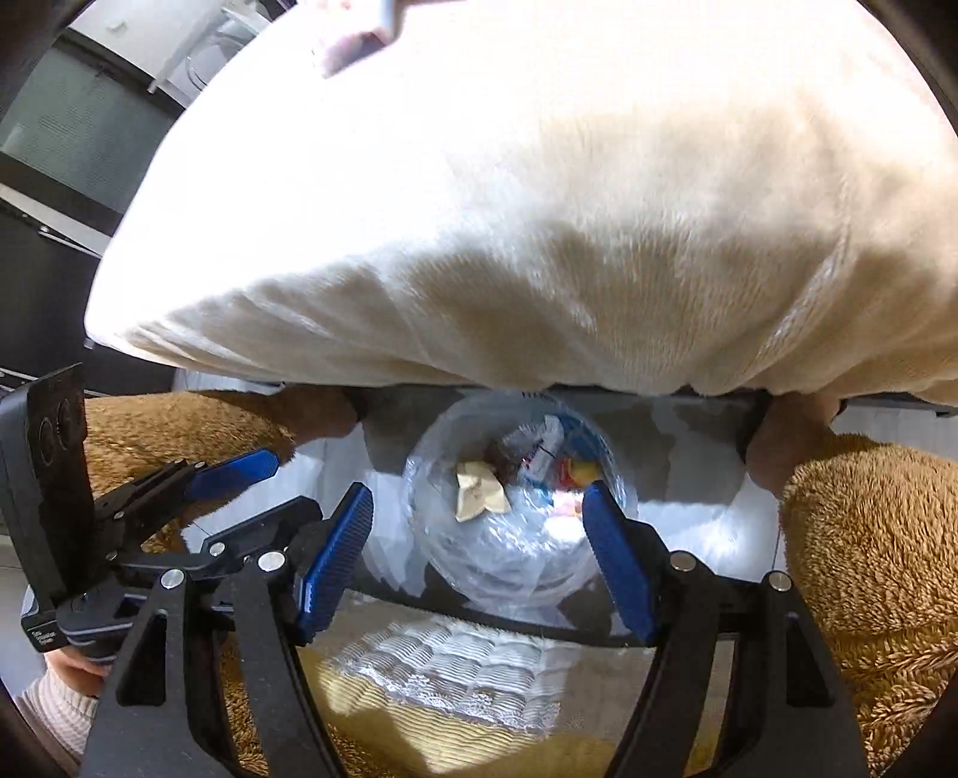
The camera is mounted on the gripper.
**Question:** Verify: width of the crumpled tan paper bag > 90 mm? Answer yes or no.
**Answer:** No.

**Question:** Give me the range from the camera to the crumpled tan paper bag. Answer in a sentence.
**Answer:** It's about 484 mm away.

